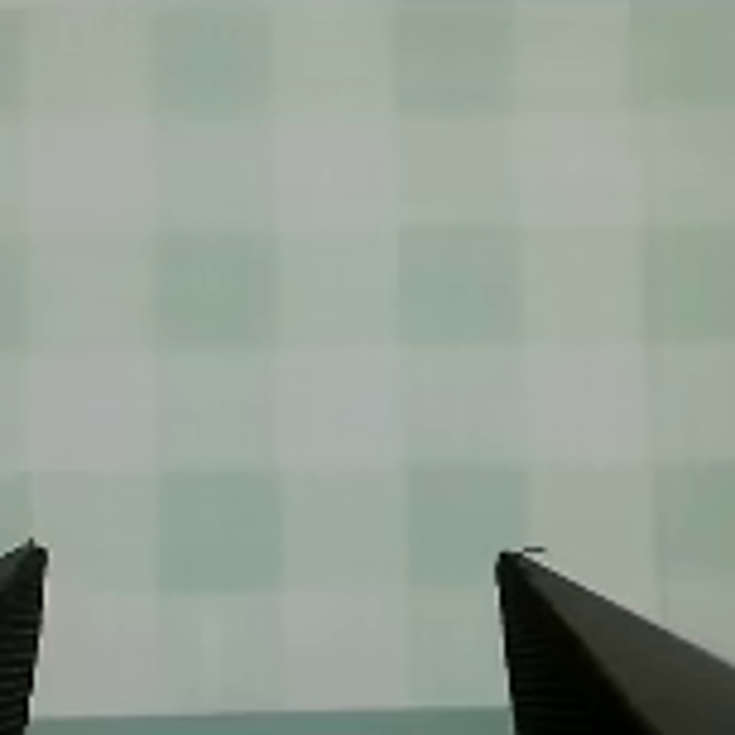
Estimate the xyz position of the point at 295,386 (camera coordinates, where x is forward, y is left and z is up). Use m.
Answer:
(0.362, 0.023, -0.006)

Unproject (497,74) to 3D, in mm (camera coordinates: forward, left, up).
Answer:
(379, -41, 94)

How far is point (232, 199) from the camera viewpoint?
0.367 metres

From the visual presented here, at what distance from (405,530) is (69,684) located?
11.4 cm

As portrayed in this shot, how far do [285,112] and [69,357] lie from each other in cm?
10.4

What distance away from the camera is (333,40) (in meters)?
0.376

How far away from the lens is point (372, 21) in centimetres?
37.8

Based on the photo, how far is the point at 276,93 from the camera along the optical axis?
37.2cm

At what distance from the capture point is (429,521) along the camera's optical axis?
1.184 ft

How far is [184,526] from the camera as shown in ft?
1.163

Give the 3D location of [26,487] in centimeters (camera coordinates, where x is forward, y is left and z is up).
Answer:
(35.2, 10.6, -3.7)

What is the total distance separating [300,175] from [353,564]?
12.4 centimetres

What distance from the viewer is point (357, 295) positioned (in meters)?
0.367

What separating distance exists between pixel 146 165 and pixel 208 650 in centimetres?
15.4

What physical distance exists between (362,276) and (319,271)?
1.4cm

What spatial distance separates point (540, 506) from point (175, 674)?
0.410 feet

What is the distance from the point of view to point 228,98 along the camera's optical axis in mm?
371

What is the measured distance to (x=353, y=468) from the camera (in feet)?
1.184
